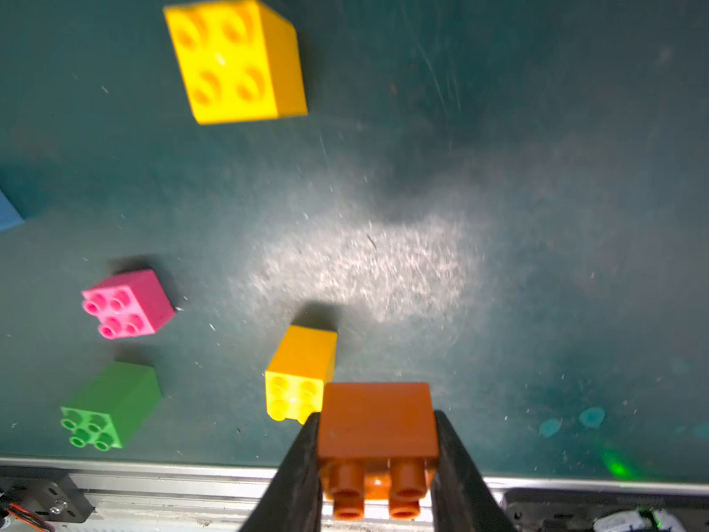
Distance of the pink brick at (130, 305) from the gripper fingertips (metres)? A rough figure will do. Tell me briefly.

0.16 metres, roughly.

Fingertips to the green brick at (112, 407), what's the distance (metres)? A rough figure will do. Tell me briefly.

Approximately 0.20 metres.

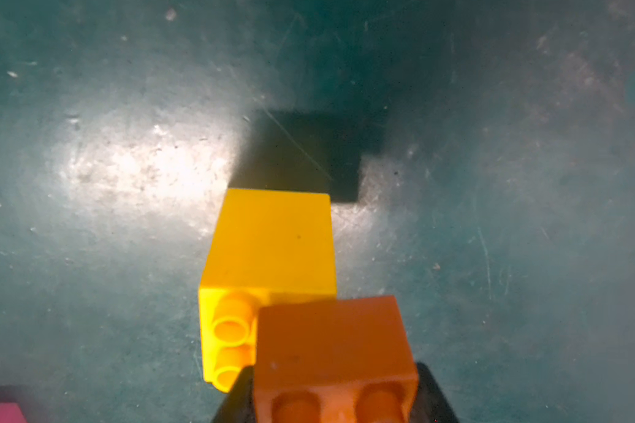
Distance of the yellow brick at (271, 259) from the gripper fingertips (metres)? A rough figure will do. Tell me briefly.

0.03 metres, roughly.

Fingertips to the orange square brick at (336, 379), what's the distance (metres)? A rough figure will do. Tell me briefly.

Approximately 0.03 metres.

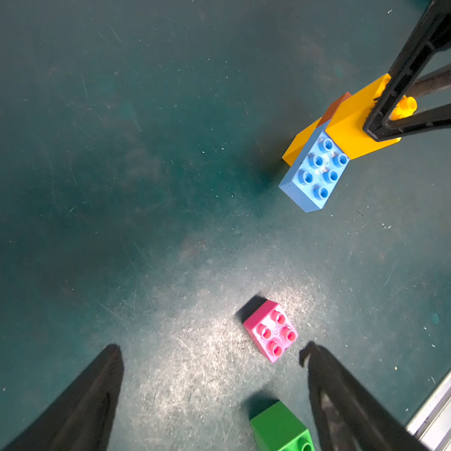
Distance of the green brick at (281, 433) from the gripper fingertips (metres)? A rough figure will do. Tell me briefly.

0.14 metres, roughly.

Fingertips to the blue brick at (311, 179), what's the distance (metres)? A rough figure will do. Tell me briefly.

Approximately 0.13 metres.

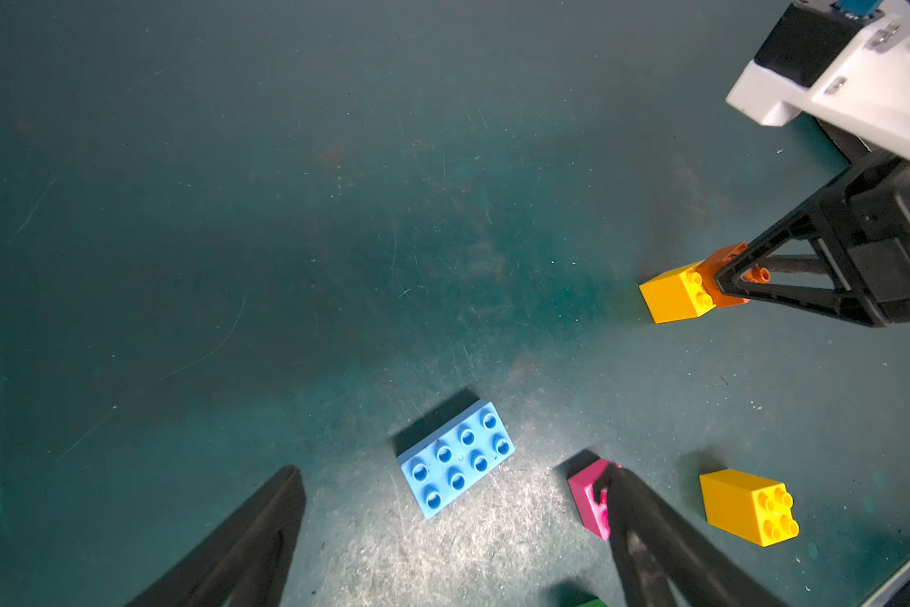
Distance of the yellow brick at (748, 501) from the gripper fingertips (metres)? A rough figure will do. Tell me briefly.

0.25 metres, roughly.

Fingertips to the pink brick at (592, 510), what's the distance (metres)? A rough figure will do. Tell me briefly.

Approximately 0.16 metres.

